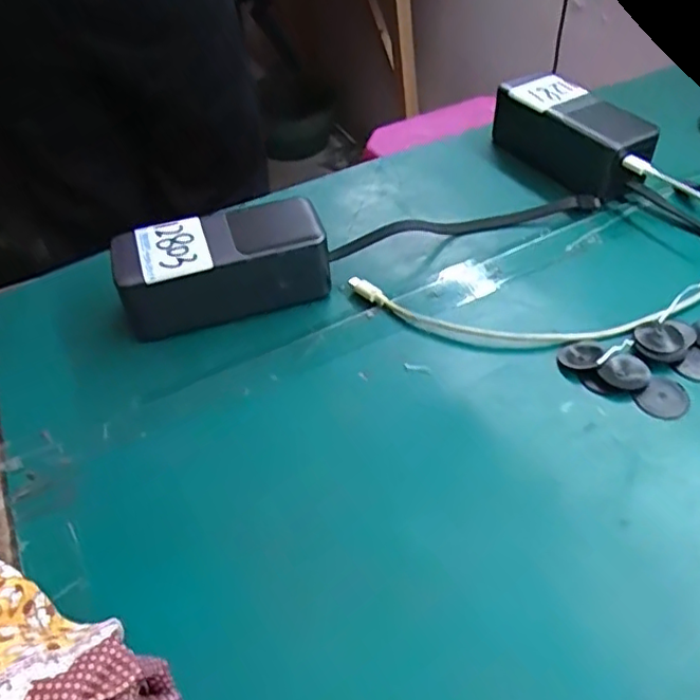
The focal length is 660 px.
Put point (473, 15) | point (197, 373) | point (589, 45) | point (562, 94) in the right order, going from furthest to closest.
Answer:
point (473, 15)
point (589, 45)
point (562, 94)
point (197, 373)

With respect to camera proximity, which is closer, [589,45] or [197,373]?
[197,373]

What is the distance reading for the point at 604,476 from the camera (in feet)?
1.076

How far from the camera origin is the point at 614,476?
328mm

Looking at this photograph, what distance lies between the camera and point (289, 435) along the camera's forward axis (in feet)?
1.172

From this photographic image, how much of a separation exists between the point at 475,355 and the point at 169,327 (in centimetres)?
18.7

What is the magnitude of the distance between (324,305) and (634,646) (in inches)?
10.08

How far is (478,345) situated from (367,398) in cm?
7.9

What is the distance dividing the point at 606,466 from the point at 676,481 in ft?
0.109

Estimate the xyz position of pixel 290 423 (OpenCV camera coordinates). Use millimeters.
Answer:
(-33, 40, 362)

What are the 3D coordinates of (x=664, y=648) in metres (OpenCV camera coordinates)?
(0.131, 0.125, 0.276)

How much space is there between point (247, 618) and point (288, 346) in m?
0.156

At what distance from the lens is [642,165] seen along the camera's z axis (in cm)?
46.6

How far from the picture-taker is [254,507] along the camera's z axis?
34.1 centimetres

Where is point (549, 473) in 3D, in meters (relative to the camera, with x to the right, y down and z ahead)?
(0.100, 0.062, 0.330)

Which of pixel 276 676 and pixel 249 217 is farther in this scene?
pixel 249 217

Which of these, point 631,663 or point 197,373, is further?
point 197,373

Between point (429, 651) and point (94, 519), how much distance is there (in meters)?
0.178

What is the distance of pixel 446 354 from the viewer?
393 millimetres

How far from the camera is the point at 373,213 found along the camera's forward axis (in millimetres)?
488

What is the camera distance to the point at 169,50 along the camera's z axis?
0.628m

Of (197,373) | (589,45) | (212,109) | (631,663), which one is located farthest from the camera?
(589,45)

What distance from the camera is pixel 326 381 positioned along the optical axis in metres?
0.381
